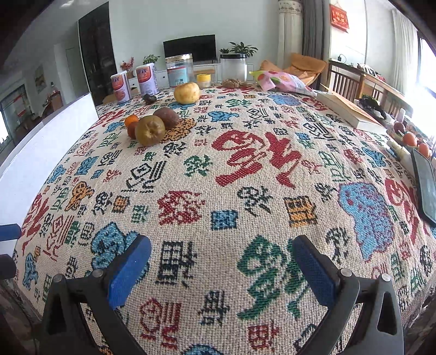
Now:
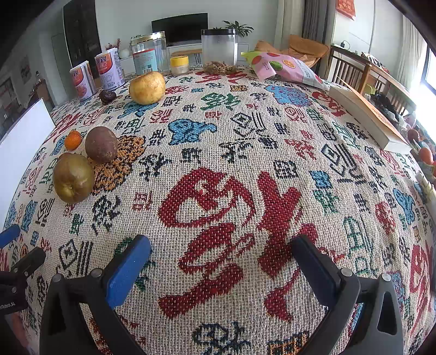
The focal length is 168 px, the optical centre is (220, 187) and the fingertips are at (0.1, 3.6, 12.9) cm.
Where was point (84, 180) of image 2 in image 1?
[162, 129]
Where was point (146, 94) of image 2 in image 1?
[189, 96]
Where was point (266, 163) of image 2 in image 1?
[269, 128]
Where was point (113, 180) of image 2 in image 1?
[177, 136]
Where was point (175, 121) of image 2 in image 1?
[212, 112]
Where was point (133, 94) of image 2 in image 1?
[178, 96]
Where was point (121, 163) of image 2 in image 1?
[181, 129]
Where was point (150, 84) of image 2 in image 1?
[191, 90]
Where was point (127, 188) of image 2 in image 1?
[189, 138]
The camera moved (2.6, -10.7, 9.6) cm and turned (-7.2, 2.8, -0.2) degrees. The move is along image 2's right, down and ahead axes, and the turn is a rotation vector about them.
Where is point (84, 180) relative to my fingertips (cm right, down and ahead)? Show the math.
In image 1: (162, 129)
Lens distortion: too large to triangulate
Depth by eye ≈ 11.5 cm
Right of the camera ≈ -12.3 cm
Down from the camera ≈ -0.7 cm
From the fingertips = (right, down, depth) − fingertips = (-12.3, -0.7, 11.5) − (0.1, 3.6, 12.9) = (-12.4, -4.3, -1.4) cm
Between the fingers? no
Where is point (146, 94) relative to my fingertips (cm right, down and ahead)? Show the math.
In image 1: (189, 96)
Lens distortion: too large to triangulate
Depth by eye ≈ 21.4 cm
Right of the camera ≈ -11.5 cm
Down from the camera ≈ -14.4 cm
From the fingertips = (right, down, depth) − fingertips = (-11.5, -14.4, 21.4) − (0.1, 3.6, 12.9) = (-11.6, -18.0, 8.5) cm
Between the fingers? no
